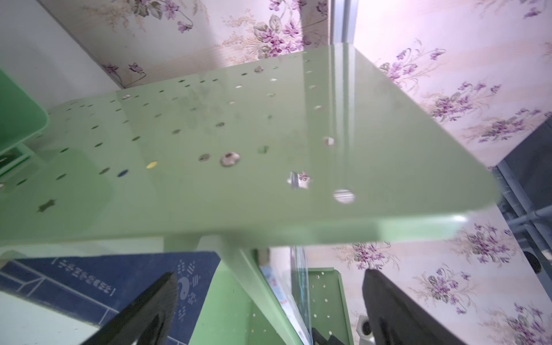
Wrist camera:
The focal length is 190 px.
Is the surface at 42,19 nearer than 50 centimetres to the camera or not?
Yes.
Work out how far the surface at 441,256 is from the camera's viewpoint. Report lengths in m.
0.629 metres.
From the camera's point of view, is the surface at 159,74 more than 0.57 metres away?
No.
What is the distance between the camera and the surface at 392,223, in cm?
5.6 centimetres.
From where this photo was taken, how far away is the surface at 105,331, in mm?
61 millimetres.
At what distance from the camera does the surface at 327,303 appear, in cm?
46.8 centimetres.
